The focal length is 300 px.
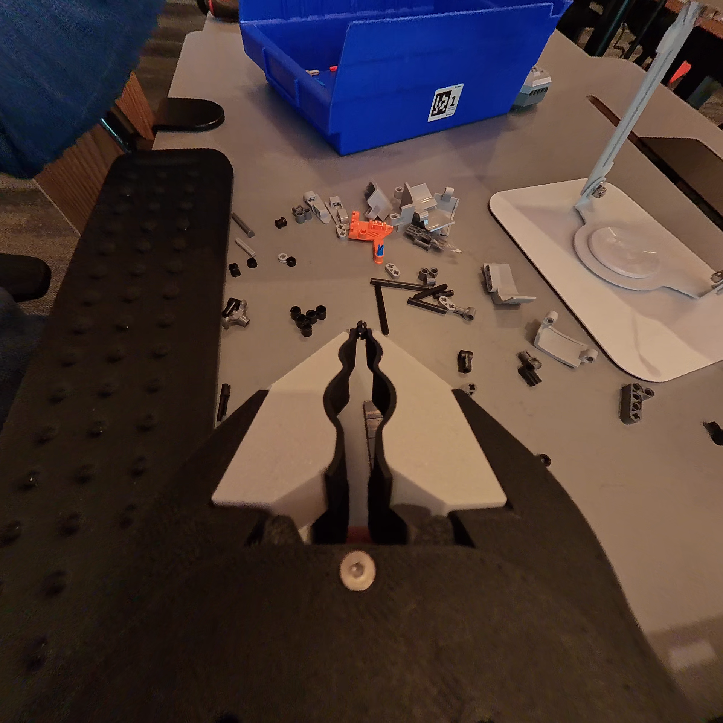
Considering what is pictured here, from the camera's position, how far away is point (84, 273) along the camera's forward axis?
200mm

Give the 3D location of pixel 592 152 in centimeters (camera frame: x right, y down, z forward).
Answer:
(28.9, -26.1, 37.9)

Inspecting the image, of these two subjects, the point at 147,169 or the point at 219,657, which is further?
the point at 147,169

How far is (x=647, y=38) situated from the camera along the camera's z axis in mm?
1630

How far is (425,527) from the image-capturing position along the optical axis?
0.060 m

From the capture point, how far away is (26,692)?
0.109 metres

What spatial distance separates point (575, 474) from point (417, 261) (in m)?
0.192

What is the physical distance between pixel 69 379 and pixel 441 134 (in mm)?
434

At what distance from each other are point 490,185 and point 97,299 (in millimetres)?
366

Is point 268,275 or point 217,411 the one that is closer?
point 217,411

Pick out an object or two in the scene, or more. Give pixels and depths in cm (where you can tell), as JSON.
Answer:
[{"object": "grey table", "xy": [586, 508]}, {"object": "tiny black pin", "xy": [361, 325]}, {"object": "black axle", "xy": [381, 309], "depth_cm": 22.9}, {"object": "blue bin", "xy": [391, 78], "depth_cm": 28.3}, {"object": "black studded mat", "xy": [137, 293], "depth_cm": 19.5}, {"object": "blue sleeve", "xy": [58, 58], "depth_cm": 20.9}]

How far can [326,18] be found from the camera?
37.5cm

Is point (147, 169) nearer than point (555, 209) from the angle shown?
Yes

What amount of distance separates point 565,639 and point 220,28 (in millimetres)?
770

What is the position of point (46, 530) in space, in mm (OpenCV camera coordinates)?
(-138, 74, 132)

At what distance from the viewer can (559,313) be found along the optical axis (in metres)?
0.247

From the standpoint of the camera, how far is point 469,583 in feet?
0.158

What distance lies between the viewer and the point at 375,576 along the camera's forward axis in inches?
1.97
